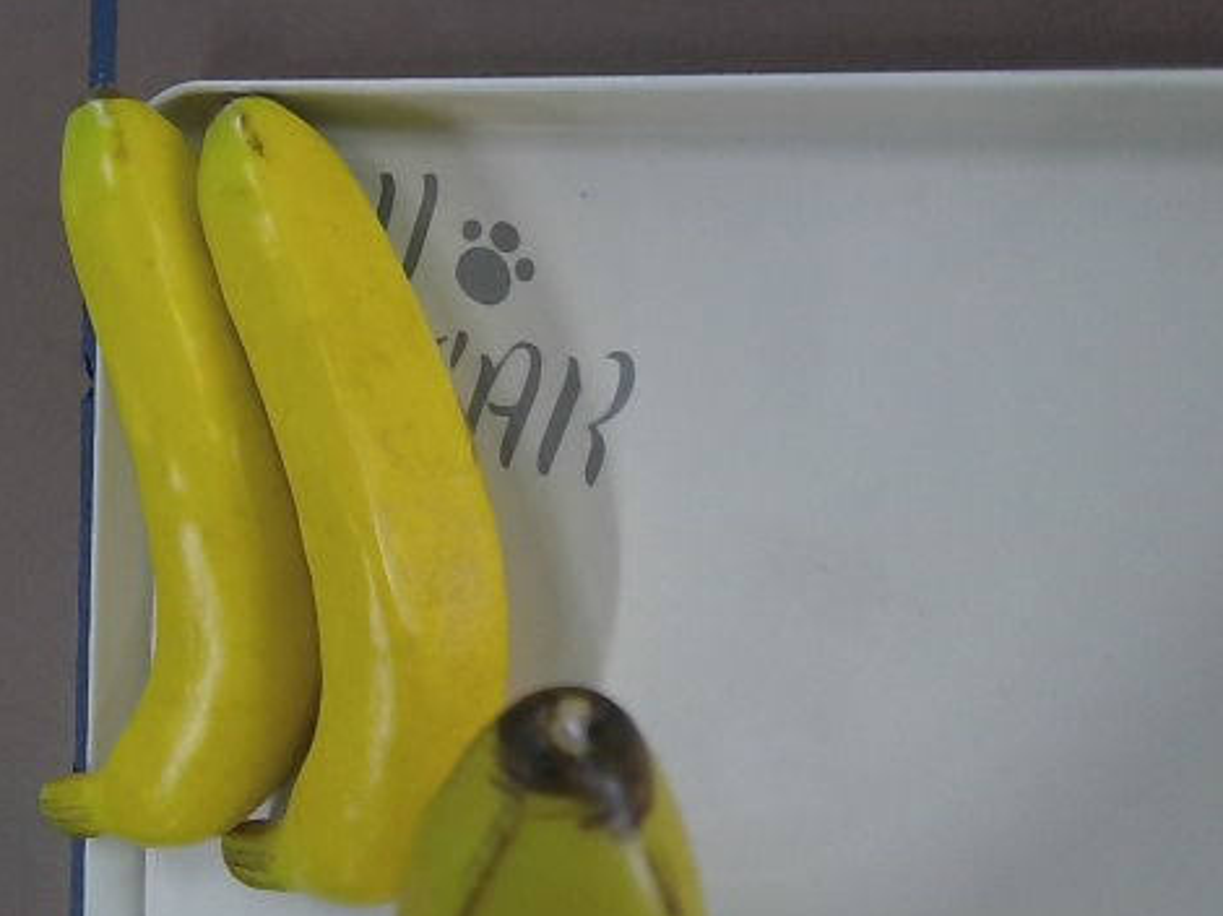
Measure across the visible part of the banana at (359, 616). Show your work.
Physical span: about 16.6 cm
Edges: (344, 164), (370, 902)
Span in the image = sqrt((370 - 344)^2 + (902 - 164)^2) = 738 px
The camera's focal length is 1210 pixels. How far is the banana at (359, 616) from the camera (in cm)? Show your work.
Distance from the camera = focal length * physical span / span in the image = 1210 * 16.6 / 738 = 27.2 cm
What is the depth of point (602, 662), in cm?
26.3
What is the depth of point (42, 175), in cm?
34.6
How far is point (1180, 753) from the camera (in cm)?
20.5
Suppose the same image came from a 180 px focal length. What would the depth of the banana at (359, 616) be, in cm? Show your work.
Distance from the camera = focal length * physical span / span in the image = 180 * 16.6 / 738 = 4.0 cm
